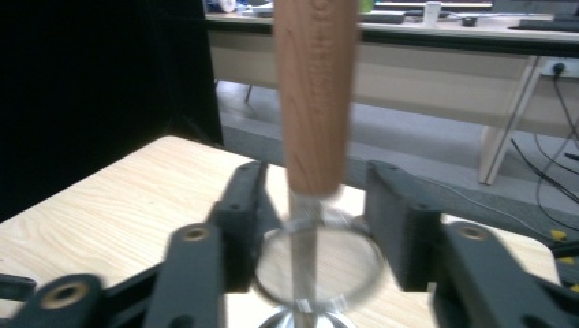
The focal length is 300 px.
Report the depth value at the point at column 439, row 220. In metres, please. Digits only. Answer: 0.070
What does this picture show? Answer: An upright wooden handle with a shiny shaft stands between black gripper fingers, above a light wood tabletop.
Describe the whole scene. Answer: A black gripper reaches over a light wood table, with an upright wooden handle and a pale, shiny ring-shaped item between its fingers. Behind the table is a long desk with various items on top, and dark cables hang near an outlet on the right. A large black surface fills the upper left.
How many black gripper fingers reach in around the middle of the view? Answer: Two
